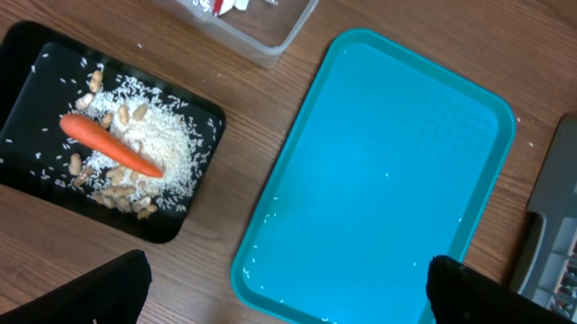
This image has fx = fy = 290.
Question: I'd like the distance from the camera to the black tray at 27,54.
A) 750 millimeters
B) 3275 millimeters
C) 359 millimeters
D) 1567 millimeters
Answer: C) 359 millimeters

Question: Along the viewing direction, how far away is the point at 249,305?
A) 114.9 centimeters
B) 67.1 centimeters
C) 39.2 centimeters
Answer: C) 39.2 centimeters

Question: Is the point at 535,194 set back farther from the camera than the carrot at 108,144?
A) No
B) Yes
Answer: B) Yes

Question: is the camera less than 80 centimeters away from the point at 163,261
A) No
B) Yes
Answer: B) Yes

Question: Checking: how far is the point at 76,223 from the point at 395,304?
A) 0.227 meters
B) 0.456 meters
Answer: B) 0.456 meters

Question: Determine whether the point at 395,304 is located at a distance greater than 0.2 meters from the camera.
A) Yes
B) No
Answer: A) Yes

